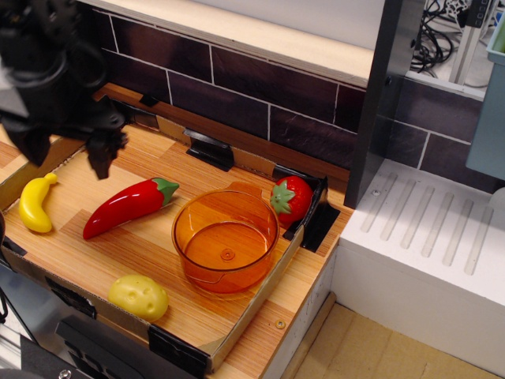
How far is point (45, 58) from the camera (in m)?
0.299
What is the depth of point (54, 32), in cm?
29.1
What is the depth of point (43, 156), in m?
0.401
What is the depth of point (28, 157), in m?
0.387
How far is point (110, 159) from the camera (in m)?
0.402
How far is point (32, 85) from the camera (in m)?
0.301
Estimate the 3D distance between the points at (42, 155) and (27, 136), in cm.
3.2
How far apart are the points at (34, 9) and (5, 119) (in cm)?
12.5
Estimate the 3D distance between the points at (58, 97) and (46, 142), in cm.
9.0
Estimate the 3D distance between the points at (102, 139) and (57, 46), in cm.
7.8
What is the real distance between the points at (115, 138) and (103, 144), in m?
0.011
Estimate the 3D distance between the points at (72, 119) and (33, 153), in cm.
6.5
